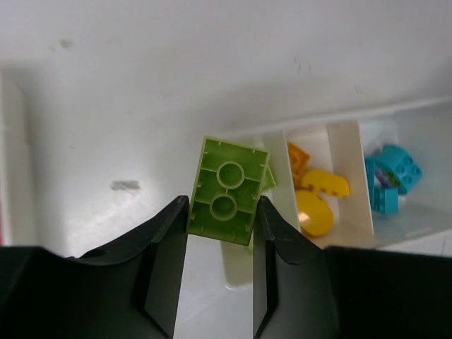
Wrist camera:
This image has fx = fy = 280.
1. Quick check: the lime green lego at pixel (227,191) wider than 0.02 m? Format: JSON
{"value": true}
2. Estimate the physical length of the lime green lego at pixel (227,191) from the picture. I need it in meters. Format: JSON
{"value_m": 0.048}
